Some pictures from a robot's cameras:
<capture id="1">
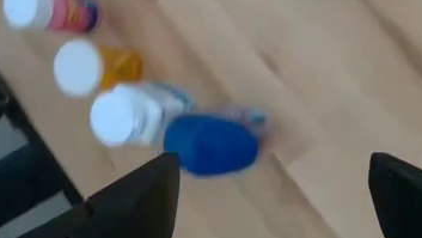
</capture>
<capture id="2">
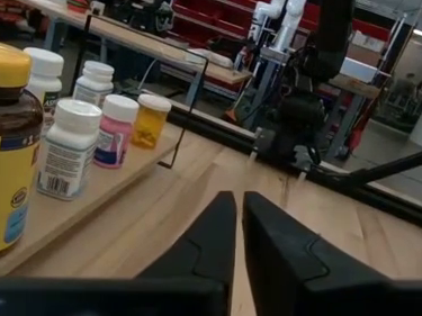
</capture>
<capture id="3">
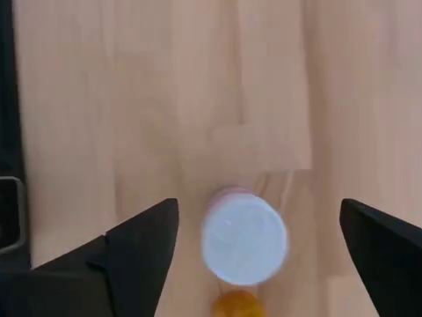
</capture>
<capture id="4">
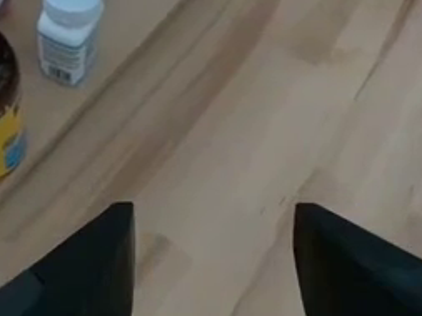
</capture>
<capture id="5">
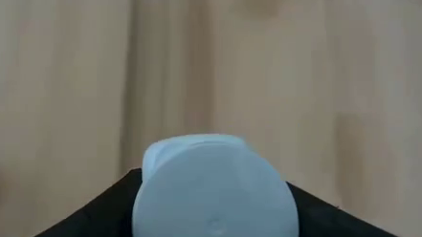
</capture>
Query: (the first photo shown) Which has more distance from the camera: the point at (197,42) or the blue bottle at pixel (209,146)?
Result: The point at (197,42), I'd say.
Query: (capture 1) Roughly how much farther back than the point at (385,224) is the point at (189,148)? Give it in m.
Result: Roughly 0.163 m.
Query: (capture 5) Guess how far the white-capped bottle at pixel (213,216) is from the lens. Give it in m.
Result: Roughly 0.070 m from the viewpoint.
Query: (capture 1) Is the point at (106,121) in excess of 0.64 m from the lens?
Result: No
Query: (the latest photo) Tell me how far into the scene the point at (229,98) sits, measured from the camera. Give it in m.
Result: It's about 0.303 m away.
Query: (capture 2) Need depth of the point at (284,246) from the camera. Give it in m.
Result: It's 0.074 m away.
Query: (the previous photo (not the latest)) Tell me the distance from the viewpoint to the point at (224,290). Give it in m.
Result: Around 0.433 m.
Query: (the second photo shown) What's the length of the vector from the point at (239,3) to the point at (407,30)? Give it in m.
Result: Roughly 2.029 m in a straight line.
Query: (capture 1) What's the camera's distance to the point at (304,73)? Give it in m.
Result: Looks like 0.309 m.
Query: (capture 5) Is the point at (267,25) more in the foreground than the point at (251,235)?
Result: No
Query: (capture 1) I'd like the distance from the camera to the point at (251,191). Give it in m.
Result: 0.342 m from the camera.
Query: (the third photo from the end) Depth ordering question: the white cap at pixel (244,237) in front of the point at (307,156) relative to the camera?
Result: Yes
